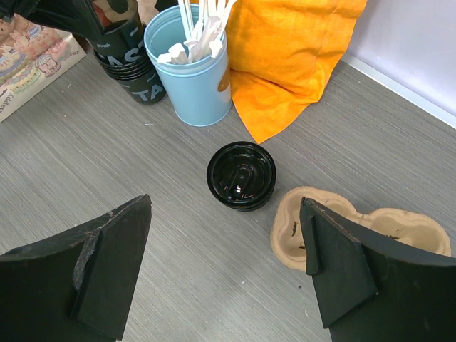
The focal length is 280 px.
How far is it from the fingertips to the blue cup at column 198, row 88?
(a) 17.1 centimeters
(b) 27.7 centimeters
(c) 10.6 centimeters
(b) 27.7 centimeters
